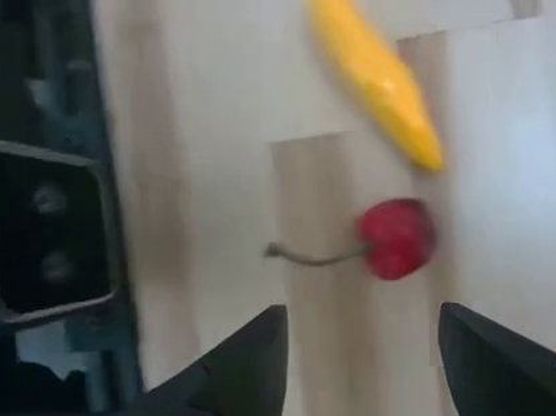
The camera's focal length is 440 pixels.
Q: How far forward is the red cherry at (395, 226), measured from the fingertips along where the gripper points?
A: Around 2.4 cm
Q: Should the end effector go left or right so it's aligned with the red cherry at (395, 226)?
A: Right
